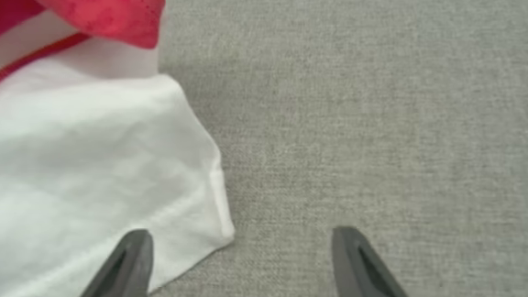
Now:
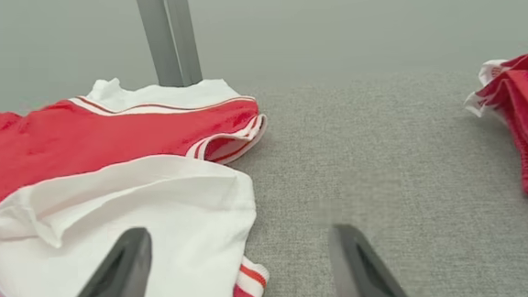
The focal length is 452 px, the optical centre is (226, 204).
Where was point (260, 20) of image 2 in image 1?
out of view
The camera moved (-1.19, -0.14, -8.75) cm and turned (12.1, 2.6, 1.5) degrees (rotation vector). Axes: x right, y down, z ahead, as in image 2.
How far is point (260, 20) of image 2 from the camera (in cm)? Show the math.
Match in image 1: out of view, so can't triangulate
Depth ≈ 64.4 cm
